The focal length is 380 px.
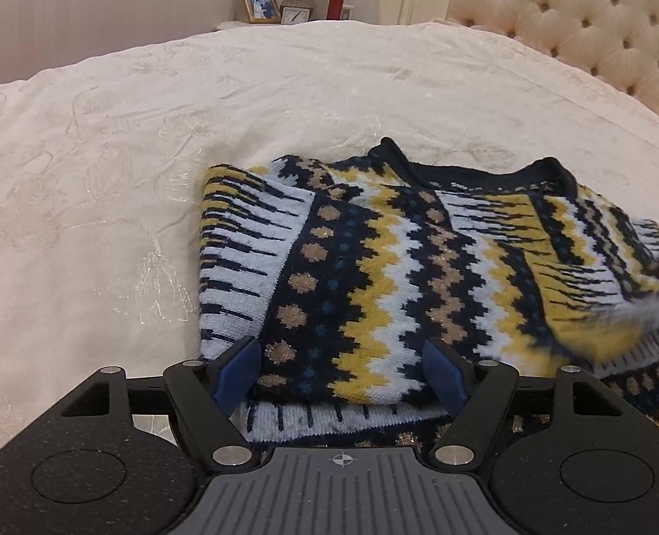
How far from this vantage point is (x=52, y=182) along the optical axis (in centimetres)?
18.6

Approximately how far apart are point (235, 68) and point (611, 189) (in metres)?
0.475

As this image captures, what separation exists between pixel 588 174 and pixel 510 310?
320mm

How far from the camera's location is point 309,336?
14.5cm

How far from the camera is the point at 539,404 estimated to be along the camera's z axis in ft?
0.257

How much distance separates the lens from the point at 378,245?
0.190 m

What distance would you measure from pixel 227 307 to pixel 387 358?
6.6 cm

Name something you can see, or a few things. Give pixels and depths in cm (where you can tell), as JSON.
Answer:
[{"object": "tufted headboard", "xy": [623, 23]}, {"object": "cream embroidered bedspread", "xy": [93, 173], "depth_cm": 20.0}, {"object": "small knitted sweater", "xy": [387, 275], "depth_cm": 17.5}]

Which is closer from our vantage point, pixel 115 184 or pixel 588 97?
pixel 115 184

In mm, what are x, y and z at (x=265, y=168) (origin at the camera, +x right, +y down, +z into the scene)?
(-42, -65, 237)

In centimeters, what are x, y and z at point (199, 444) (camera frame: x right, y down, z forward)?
(-2.5, 3.4, 6.3)

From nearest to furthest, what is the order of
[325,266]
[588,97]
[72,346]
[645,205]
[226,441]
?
1. [226,441]
2. [72,346]
3. [325,266]
4. [645,205]
5. [588,97]

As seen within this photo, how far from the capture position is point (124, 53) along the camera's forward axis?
39.4cm

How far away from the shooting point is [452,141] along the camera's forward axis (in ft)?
1.080

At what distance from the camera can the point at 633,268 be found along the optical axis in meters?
0.231

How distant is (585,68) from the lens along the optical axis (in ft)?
2.870

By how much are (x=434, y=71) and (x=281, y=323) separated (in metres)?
0.560

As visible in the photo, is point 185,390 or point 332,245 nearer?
point 185,390
